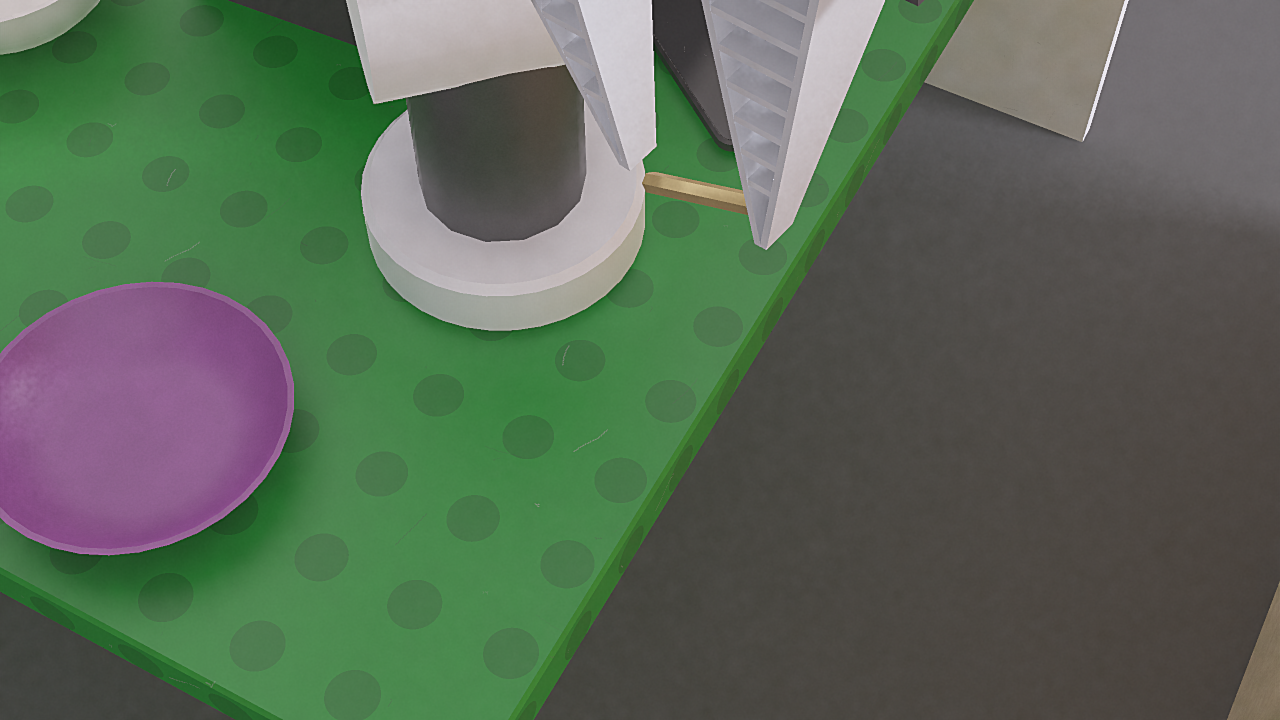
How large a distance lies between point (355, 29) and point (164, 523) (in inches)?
8.98

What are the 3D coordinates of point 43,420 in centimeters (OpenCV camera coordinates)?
(-26.9, 2.7, 81.5)

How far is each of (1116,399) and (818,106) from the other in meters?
1.27

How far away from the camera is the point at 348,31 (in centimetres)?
94.9

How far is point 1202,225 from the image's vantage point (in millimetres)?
1682

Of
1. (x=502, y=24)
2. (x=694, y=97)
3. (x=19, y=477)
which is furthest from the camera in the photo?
(x=694, y=97)

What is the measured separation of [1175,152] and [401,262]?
1104 mm

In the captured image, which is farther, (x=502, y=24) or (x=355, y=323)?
(x=355, y=323)

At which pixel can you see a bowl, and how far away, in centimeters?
[138, 417], 81.9 centimeters

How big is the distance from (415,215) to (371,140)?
90 mm

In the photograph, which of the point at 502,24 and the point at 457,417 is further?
the point at 457,417

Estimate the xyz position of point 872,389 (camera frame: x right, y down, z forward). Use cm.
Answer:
(20.3, 2.6, 157.9)

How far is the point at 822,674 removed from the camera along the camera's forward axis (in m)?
1.43

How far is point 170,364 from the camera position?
0.83 m

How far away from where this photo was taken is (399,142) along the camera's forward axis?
87.1 centimetres

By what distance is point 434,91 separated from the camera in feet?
2.47

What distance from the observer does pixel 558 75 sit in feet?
2.52

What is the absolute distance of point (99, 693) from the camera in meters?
1.42
